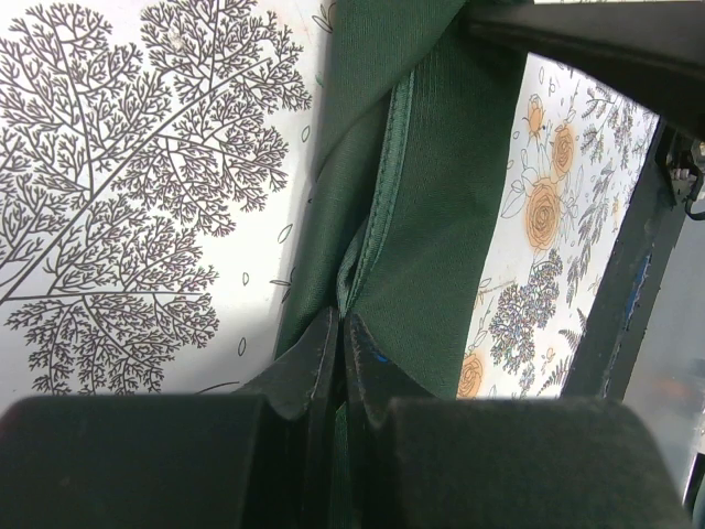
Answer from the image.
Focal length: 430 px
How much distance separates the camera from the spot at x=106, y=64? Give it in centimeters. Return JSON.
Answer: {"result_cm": 10.2}
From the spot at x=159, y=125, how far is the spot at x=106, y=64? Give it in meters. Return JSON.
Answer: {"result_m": 0.017}
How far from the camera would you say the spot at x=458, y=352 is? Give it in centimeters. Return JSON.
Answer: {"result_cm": 18.7}
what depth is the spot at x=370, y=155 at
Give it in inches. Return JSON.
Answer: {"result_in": 5.7}
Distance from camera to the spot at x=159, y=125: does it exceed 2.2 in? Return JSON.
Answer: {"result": true}
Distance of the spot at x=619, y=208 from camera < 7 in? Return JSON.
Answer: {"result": false}
